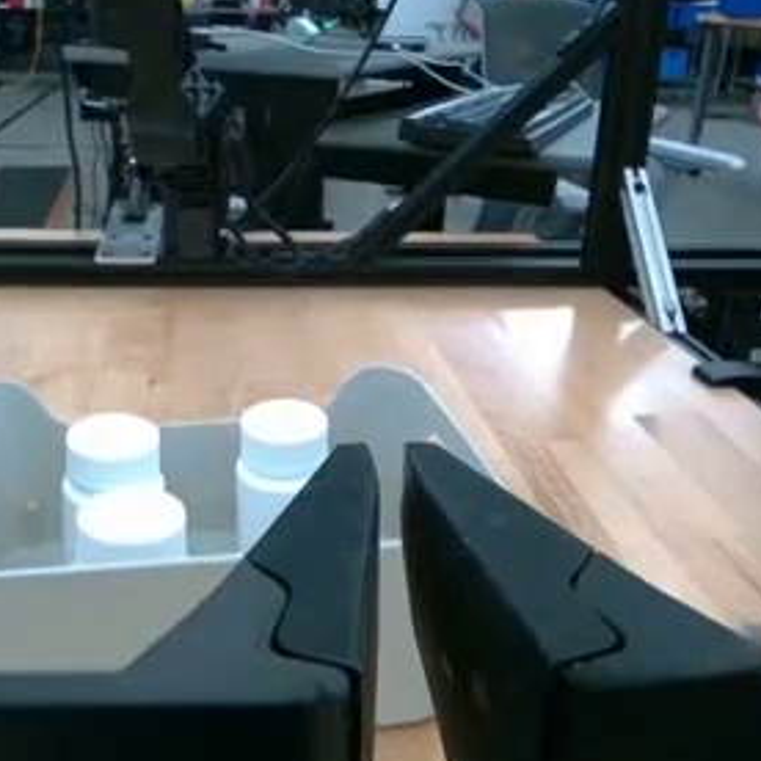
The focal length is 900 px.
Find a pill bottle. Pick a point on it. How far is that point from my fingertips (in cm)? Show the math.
Where the fingertips would meet: at (382, 471), depth ≈ 11.0 cm
Pill bottle: at (111, 439), depth ≈ 34.0 cm
Forward = object depth − fingertip depth = 34.0 − 11.0 = 23.0 cm
Right of the fingertips ≈ -8.2 cm
Down from the fingertips ≈ 2.8 cm
Straight-line distance = √(forward² + right² + down²) = √(23.0² + (-8.2)² + 2.8²) = 24.6 cm
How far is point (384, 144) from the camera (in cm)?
106.4
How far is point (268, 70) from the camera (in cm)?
107.5
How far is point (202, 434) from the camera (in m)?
0.392
